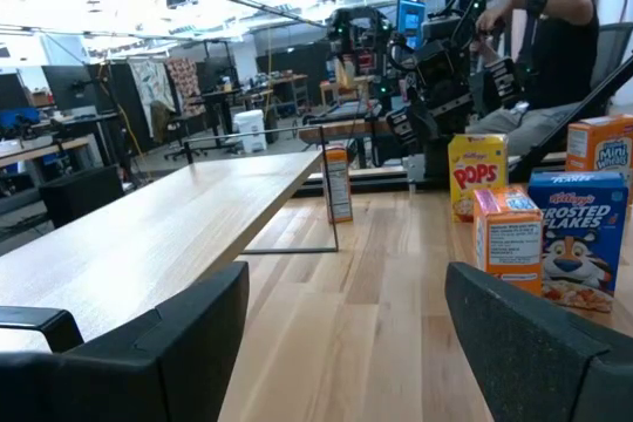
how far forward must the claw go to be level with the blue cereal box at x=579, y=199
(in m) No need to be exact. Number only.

0.21

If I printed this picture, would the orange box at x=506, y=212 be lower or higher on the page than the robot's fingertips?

higher

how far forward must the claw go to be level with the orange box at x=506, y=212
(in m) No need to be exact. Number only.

0.18

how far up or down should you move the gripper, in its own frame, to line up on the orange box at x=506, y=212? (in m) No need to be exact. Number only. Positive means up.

-0.04

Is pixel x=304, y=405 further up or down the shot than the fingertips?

down

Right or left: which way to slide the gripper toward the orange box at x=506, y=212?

right

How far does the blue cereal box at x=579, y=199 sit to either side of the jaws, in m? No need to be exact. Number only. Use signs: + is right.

0.21

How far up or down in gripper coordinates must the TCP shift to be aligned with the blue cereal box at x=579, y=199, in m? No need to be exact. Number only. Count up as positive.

-0.04

